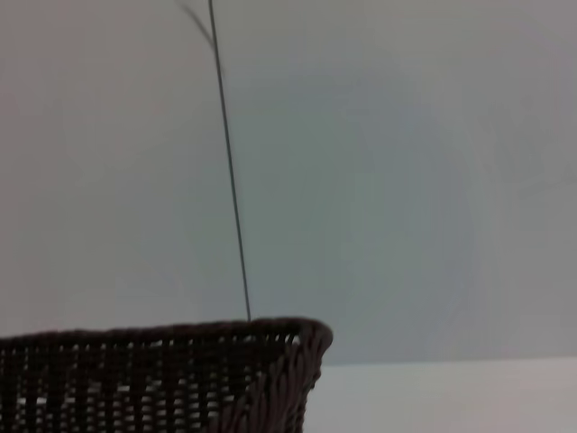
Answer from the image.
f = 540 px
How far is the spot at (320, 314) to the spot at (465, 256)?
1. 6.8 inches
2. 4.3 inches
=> 1. 6.8 inches
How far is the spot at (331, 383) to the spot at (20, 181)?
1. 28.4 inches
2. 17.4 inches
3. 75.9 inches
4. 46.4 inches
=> 2. 17.4 inches
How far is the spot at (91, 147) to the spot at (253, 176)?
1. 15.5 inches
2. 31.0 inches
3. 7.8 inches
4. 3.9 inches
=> 3. 7.8 inches
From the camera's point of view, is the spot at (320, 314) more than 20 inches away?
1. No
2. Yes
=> 2. Yes
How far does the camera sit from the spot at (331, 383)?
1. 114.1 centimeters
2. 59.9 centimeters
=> 2. 59.9 centimeters
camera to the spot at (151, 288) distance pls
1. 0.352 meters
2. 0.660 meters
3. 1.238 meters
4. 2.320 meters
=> 2. 0.660 meters
